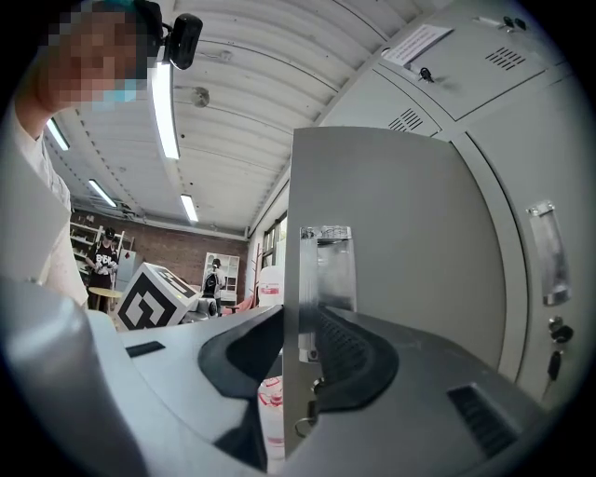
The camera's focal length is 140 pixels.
- Say the depth of point (274,184). No need to be exact.
- roughly 2.4 meters
- What's the camera-distance offset of point (181,189) beyond point (356,211)? No need to be exact.
- roughly 2.3 meters
- Is it point (279,289) or point (184,254) that's farther from the camera?
- point (184,254)
- I want to know how far the metal handle plate seen at (328,271) is from the camera. No need to be exact.
- roughly 0.1 meters
- When you look at this picture and think about how far things are from the camera, which would you say is nearer, point (213,237) or point (314,287)?
- point (314,287)
- How far would I have to move to get from point (181,189) to the metal handle plate seen at (328,271) in a straight line? No need to be exact.
- roughly 3.6 meters
